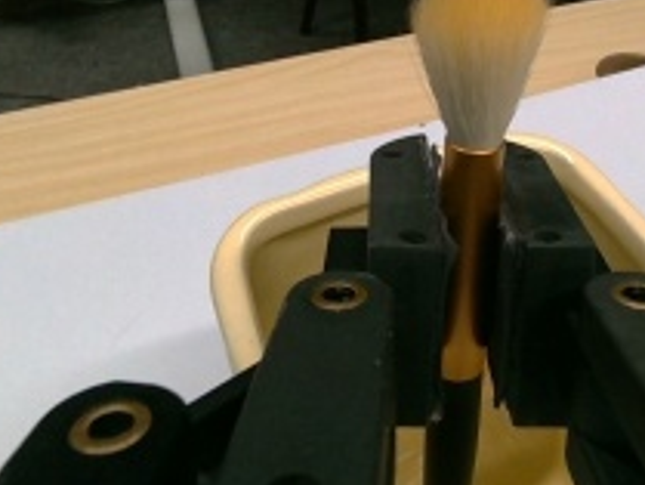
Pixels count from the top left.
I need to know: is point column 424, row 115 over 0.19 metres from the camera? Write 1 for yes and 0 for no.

1

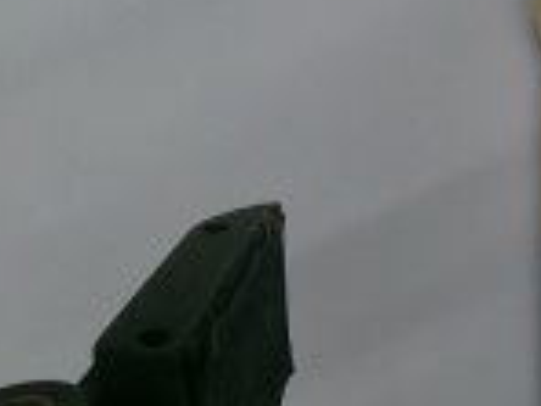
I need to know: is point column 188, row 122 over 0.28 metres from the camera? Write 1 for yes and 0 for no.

0

